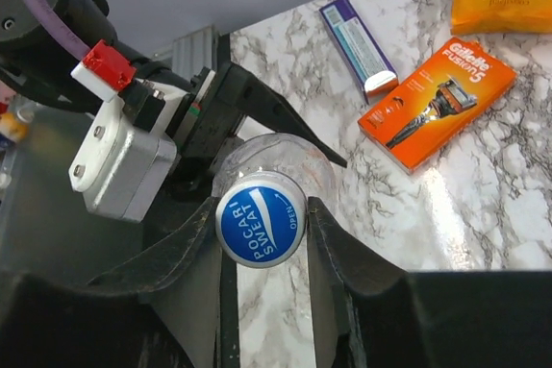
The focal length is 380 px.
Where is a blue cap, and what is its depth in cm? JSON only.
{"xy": [261, 219], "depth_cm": 12.1}
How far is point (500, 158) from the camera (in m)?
0.44
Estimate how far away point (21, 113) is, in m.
0.83
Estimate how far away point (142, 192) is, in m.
0.16
